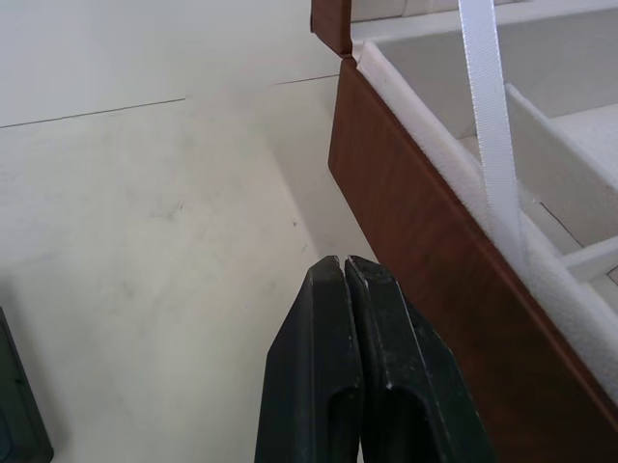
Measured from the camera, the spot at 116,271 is 133 mm away.
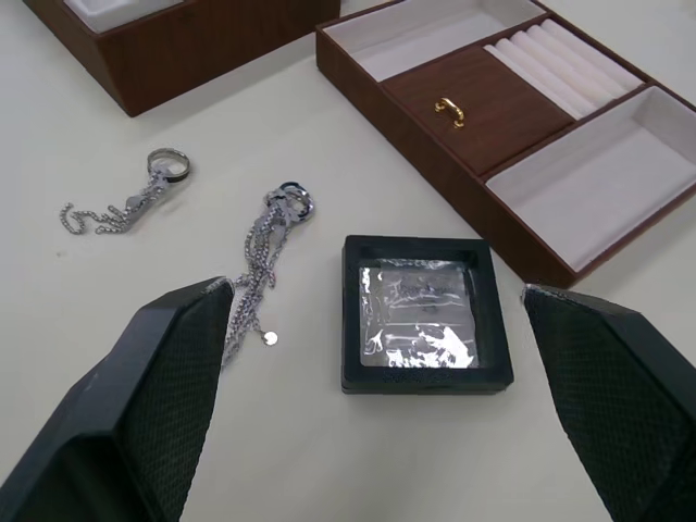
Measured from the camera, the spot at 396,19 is 288 mm away.
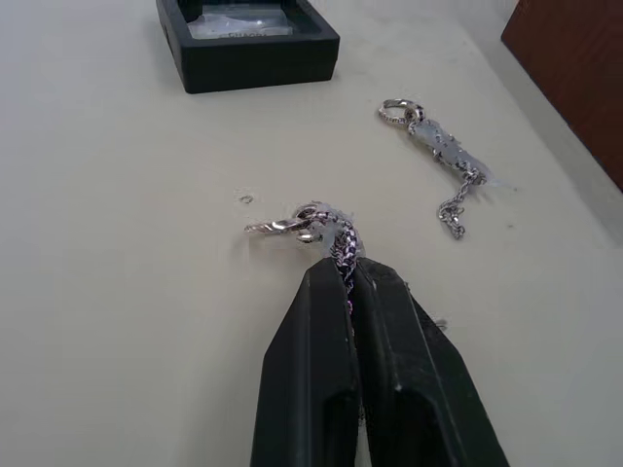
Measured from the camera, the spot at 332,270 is 86 mm away.
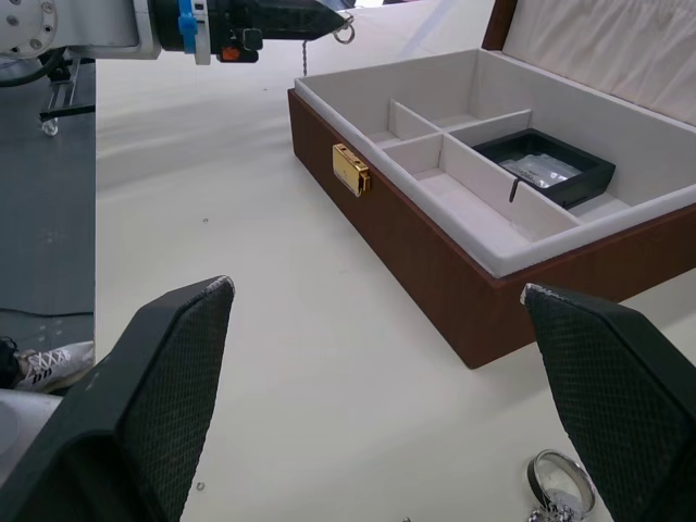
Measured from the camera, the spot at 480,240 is 159 mm away.
